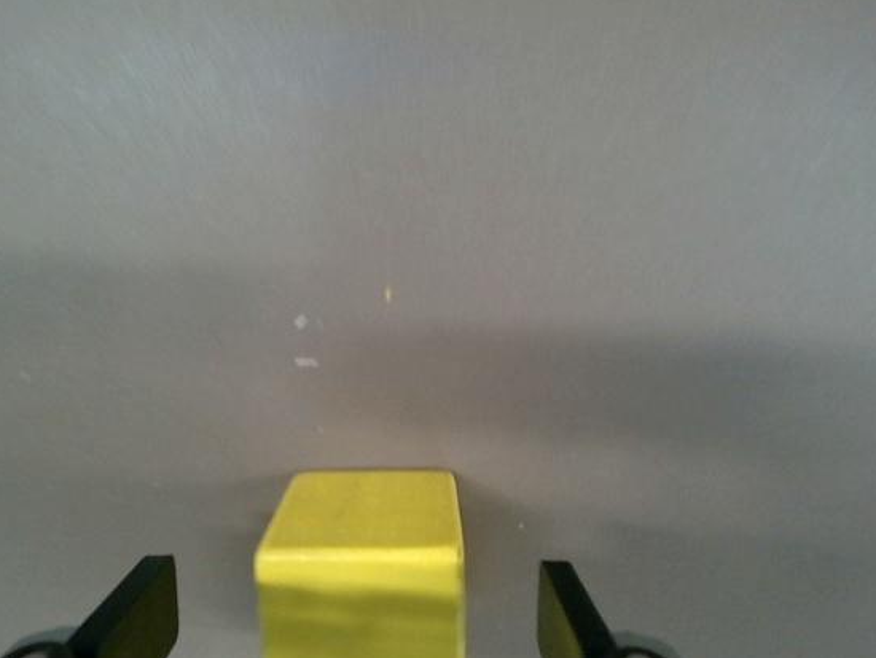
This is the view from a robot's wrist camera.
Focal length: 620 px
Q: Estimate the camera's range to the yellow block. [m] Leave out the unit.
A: 0.138
